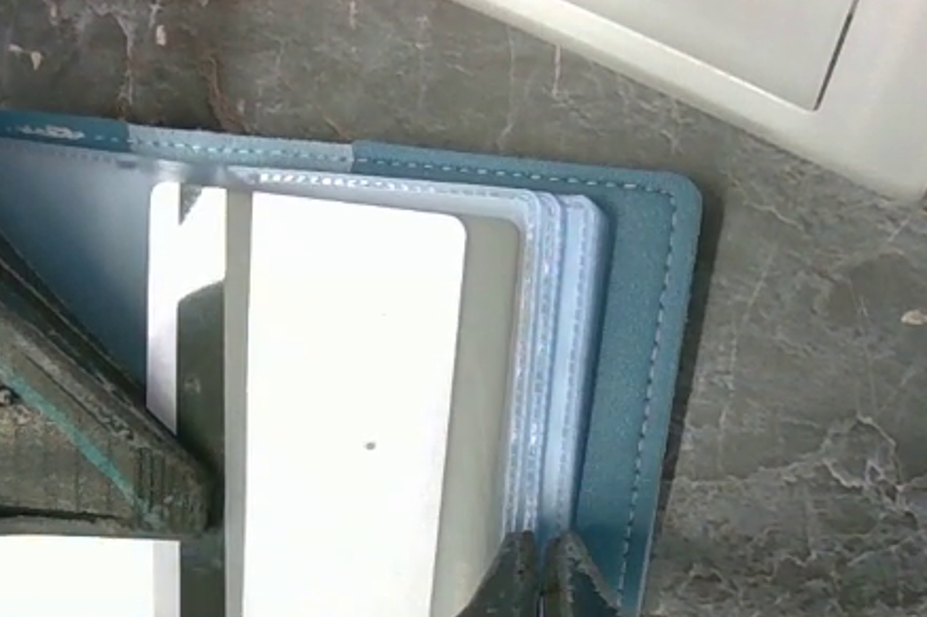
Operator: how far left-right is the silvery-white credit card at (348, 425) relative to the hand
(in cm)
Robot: 3.3 cm left
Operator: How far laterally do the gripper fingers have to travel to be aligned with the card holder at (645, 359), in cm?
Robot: 1.6 cm right
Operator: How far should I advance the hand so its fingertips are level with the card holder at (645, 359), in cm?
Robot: 2.2 cm
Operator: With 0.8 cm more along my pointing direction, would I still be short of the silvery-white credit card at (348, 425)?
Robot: yes
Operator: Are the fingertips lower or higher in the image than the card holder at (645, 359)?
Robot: lower
